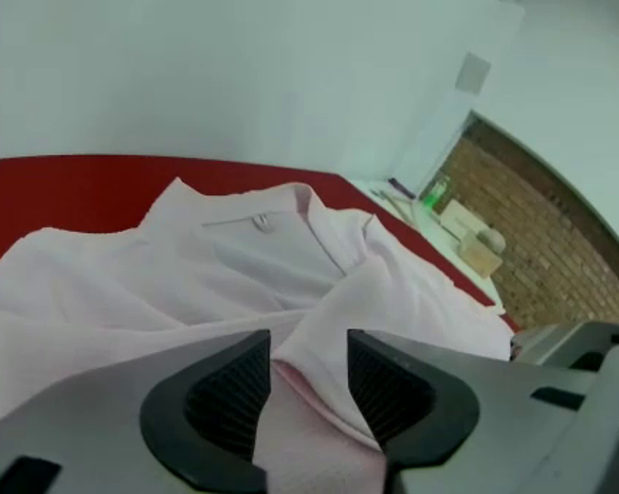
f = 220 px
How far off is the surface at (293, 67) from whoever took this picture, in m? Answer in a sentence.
From the lens, the surface at (293, 67) is about 0.293 m away.
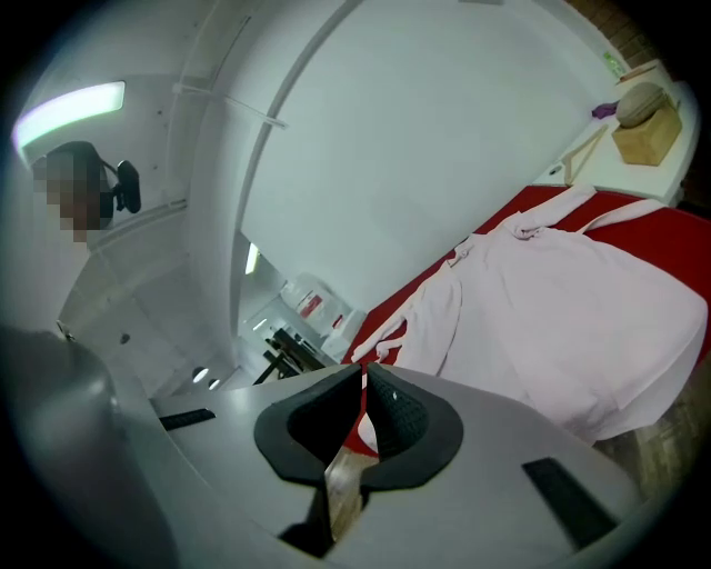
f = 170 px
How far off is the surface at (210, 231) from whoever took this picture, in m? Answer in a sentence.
From the lens, the surface at (210, 231) is about 1.536 m away.
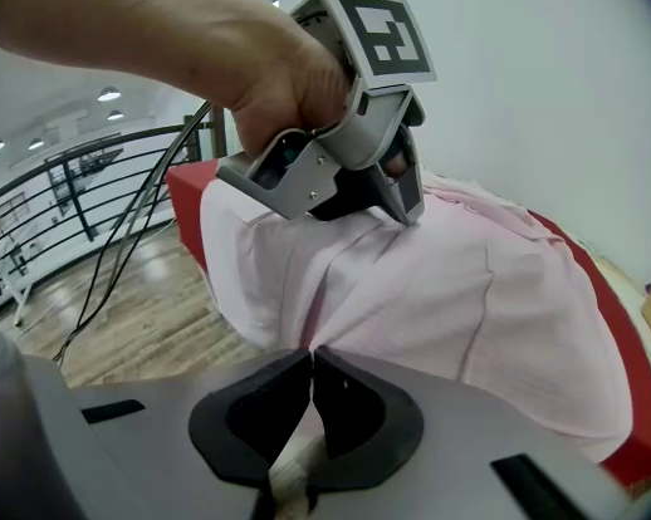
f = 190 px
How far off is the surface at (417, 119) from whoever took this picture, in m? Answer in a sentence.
From the lens, the surface at (417, 119) is about 0.110 m away.
